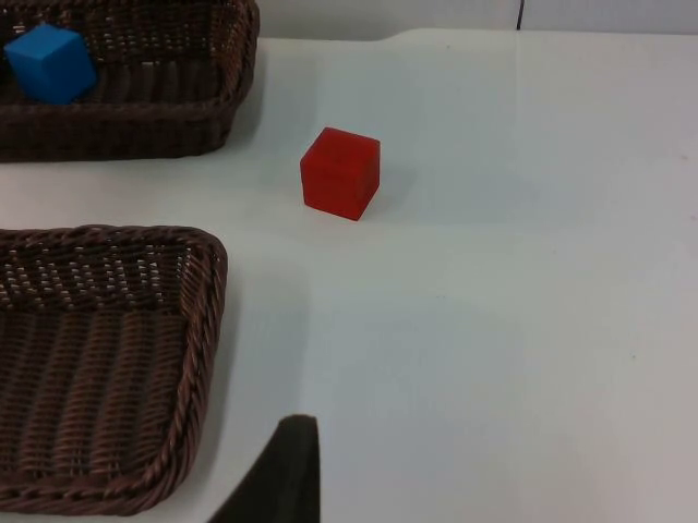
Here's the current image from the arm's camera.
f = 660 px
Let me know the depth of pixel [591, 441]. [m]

~0.408 m

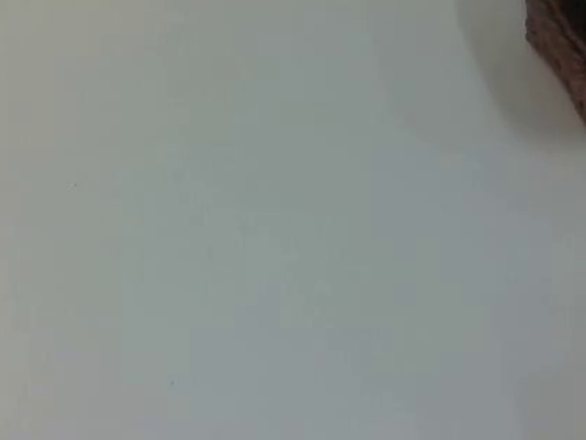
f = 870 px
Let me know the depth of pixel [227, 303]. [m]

~0.500 m

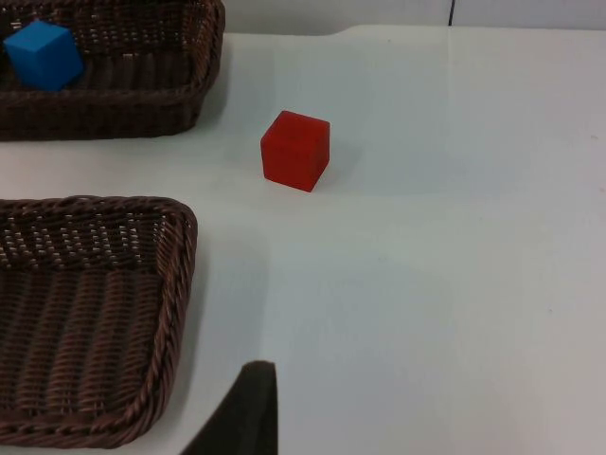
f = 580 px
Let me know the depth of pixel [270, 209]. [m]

~0.529 m

